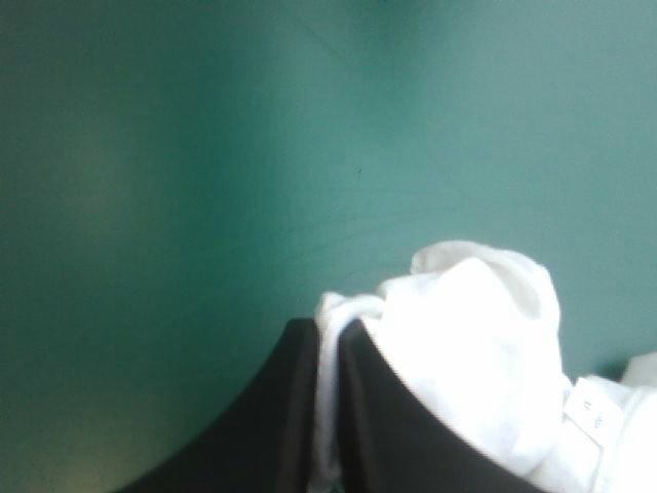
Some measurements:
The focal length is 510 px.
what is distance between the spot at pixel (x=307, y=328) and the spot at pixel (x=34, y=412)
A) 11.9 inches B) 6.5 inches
B
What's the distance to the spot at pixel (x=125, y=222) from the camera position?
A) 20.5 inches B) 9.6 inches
B
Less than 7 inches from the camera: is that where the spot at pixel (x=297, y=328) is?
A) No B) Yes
B
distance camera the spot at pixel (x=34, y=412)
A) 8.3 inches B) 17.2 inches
A
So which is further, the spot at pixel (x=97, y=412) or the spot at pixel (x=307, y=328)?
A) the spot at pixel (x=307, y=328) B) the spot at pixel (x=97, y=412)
B
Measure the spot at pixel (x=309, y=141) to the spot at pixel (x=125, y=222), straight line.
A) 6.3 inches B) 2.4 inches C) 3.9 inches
C
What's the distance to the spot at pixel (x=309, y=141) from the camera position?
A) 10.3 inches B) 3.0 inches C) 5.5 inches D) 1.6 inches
A
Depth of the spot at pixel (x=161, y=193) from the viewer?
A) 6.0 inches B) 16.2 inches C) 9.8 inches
C
